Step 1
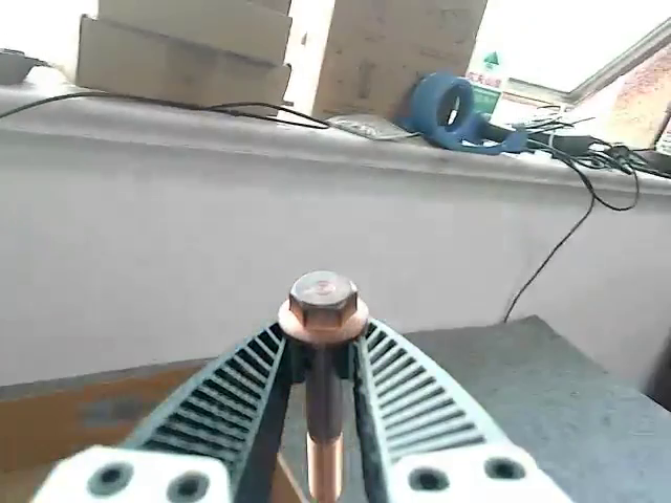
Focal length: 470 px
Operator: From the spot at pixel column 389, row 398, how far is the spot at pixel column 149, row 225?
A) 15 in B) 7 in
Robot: A
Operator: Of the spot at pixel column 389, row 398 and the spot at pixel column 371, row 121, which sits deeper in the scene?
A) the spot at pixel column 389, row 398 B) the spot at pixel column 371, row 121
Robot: B
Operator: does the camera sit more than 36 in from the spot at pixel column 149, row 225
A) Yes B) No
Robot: B
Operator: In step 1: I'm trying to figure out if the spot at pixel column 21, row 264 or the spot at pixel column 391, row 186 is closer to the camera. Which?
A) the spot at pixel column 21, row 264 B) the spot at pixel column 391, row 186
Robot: A
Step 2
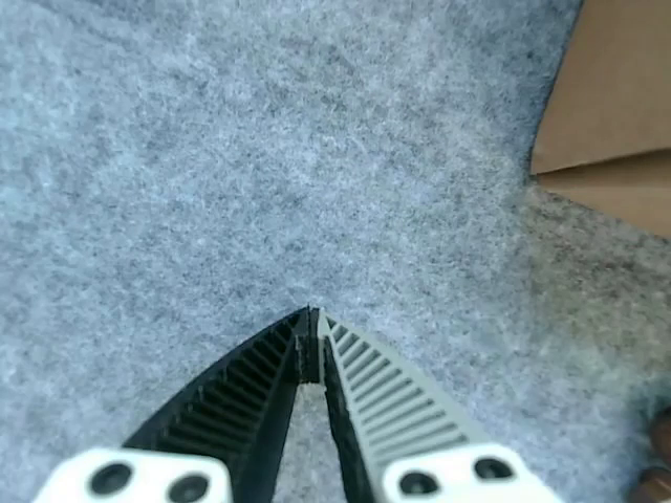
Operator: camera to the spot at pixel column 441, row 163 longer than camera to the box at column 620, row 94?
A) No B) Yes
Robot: B
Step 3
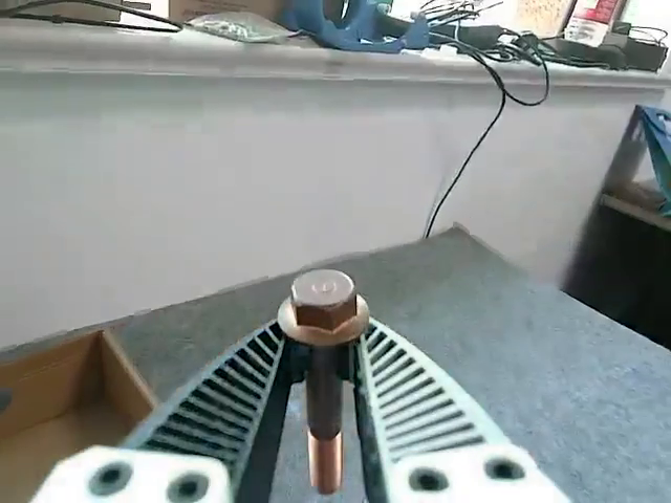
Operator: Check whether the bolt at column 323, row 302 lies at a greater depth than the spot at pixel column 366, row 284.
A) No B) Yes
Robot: A
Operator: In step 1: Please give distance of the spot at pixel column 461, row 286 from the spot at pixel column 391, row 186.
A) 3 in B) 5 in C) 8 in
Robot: C
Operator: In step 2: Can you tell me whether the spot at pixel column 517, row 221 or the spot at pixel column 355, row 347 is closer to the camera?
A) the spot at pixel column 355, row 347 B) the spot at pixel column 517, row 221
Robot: A
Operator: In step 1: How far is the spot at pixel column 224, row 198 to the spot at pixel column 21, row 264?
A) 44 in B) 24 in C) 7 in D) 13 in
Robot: C
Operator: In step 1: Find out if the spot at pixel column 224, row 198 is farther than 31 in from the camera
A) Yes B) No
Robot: B
